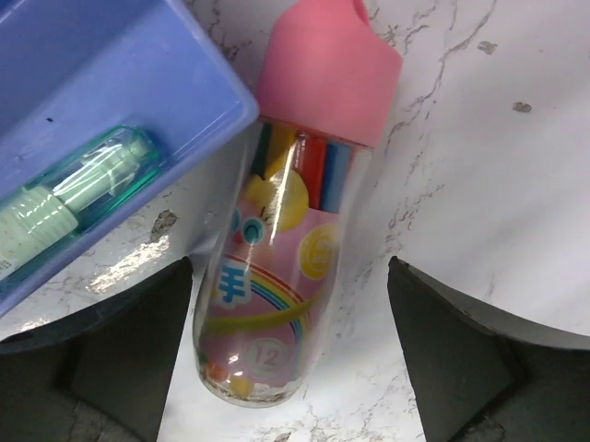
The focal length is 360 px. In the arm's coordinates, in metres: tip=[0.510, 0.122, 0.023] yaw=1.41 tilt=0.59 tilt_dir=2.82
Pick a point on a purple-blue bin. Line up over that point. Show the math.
Purple-blue bin: pixel (88, 68)
Where the gripper would land: (288, 272)
Error right in the image: about -0.070 m
Error up in the image: about 0.079 m
Image right, in the arm's axes = (cos(yaw), sin(yaw)) = (cos(1.41), sin(1.41)) = (0.160, 0.987)
Image up, in the arm's axes = (-sin(yaw), cos(yaw)) = (-0.987, 0.160)
Move = error right * image right + error up * image up = -0.070 * (0.160, 0.987) + 0.079 * (-0.987, 0.160) = (-0.089, -0.056) m
Target = tip + move = (0.510, 0.122) + (-0.089, -0.056) = (0.421, 0.066) m
Distance to move = sqrt((-0.089)^2 + (-0.056)^2) = 0.105 m
Lined up already (within 0.02 m)? 0.105 >= 0.02, so no
